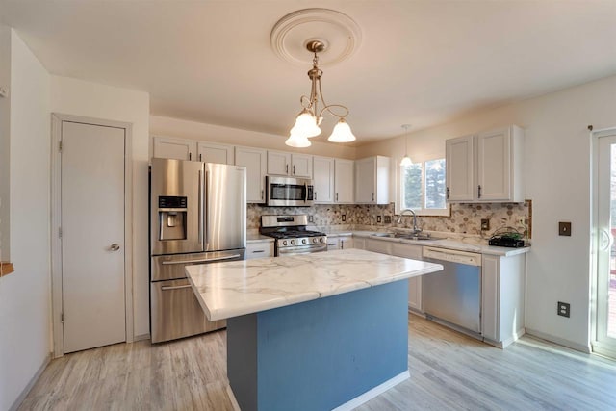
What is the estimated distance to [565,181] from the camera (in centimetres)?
252

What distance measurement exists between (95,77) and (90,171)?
0.83 metres

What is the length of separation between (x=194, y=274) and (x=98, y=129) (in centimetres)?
192

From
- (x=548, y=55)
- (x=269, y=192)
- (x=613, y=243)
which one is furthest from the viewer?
(x=269, y=192)

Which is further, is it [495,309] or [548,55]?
[495,309]

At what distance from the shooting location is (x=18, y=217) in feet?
5.98

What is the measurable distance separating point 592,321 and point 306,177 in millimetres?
3391

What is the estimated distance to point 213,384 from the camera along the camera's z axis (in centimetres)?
202

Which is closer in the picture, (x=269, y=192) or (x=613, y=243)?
(x=613, y=243)

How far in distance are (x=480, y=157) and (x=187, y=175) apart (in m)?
3.06

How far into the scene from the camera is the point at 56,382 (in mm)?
2020

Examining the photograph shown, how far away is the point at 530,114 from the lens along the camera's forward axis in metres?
2.74

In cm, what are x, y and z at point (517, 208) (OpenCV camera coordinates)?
(221, 3, 284)

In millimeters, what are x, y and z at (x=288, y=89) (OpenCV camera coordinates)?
(-188, -1103, 2570)

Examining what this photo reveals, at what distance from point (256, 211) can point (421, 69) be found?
8.93 feet

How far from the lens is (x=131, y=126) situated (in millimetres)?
2607

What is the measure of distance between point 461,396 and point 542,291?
61.0 inches

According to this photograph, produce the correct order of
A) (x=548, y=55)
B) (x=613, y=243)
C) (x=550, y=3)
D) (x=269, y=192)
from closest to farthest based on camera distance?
1. (x=550, y=3)
2. (x=548, y=55)
3. (x=613, y=243)
4. (x=269, y=192)

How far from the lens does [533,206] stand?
2.71m

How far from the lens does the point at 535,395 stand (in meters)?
1.88

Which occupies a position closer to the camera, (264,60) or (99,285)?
(264,60)

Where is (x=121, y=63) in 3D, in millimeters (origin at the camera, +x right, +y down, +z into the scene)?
(-1461, -1118, 2111)

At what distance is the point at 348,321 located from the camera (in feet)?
5.70
